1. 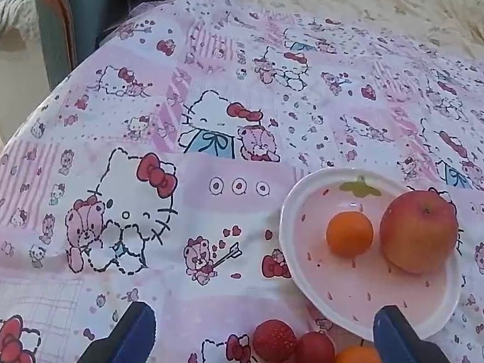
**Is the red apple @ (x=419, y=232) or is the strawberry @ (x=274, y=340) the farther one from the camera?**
the red apple

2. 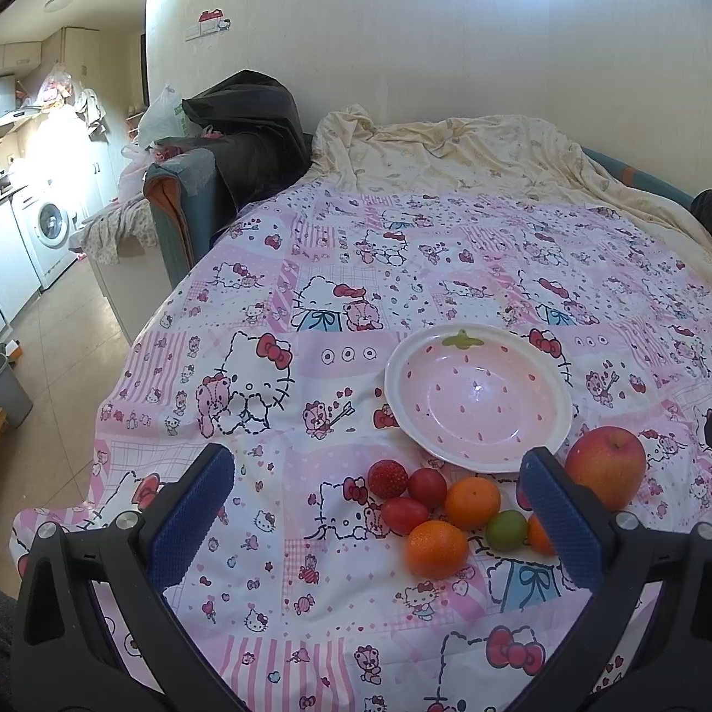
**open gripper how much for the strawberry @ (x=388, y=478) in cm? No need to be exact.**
3 cm

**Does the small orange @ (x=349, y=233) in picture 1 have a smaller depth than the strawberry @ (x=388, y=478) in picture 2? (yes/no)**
no

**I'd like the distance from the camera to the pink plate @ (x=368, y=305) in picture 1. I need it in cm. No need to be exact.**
28 cm

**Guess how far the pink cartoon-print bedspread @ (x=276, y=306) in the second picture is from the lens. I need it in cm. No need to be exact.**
40 cm

